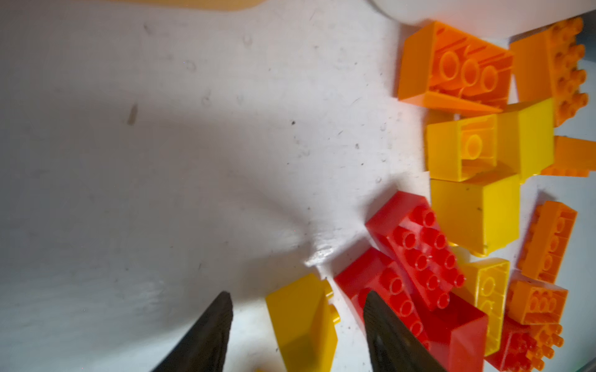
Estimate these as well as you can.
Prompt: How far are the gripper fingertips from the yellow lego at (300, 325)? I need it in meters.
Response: 0.009

